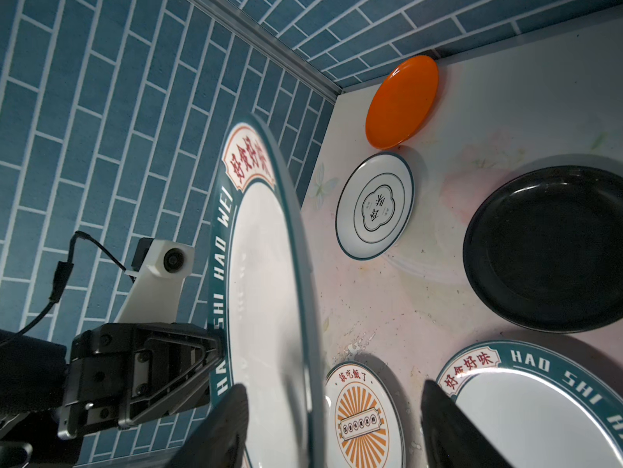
Input: quick one: does the binned lettered plate at <553, 418> move right or left to get to the orange sunburst at <358, 416>?
Output: left
Input: Which vertical direction in the image takes the gripper toward the binned lettered plate at <553, 418>, down or up?
Output: down
Input: The binned lettered plate at <553, 418> is the goal; which way does the orange sunburst at <358, 416> move relative to the camera: farther or closer?
Output: closer
Input: Quick one: down or up in the image to get the gripper lined up with the orange sunburst at <358, 416>?
Output: down
